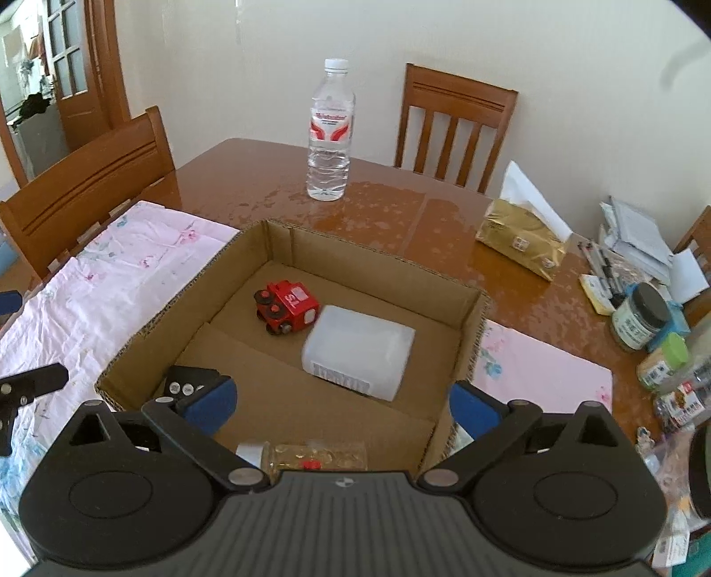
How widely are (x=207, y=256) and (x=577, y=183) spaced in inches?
48.89

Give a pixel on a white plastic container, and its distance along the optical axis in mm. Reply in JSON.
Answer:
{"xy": [360, 355], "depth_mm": 264}

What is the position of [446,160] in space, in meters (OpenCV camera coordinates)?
(0.369, -0.518, 1.071)

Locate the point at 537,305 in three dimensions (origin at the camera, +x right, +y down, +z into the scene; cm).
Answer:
(25.6, 0.1, 38.6)

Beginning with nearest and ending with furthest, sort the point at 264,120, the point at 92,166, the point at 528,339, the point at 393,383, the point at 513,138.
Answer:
the point at 393,383 → the point at 528,339 → the point at 92,166 → the point at 513,138 → the point at 264,120

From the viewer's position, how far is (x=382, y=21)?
82.1 centimetres

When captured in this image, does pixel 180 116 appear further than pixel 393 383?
Yes

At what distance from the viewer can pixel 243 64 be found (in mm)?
1100

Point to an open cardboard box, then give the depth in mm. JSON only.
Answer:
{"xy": [378, 275], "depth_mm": 336}

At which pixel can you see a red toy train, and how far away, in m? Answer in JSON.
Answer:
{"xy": [287, 309], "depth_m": 0.305}

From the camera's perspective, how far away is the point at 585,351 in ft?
1.112

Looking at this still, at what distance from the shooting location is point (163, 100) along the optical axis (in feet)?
4.441

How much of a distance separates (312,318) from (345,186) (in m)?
0.301

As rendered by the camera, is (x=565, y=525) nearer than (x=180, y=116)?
Yes

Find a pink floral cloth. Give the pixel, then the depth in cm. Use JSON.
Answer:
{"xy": [111, 275], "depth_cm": 37.2}

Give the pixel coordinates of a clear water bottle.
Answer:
[331,133]

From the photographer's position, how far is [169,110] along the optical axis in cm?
138.8

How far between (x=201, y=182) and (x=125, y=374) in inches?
16.69

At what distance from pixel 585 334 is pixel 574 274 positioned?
4.83 inches

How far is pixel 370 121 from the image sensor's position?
3.709ft

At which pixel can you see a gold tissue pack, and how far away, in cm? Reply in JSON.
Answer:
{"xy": [525, 240], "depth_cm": 40.4}

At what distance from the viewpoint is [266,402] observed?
26.9 centimetres

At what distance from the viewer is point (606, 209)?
84.5 cm
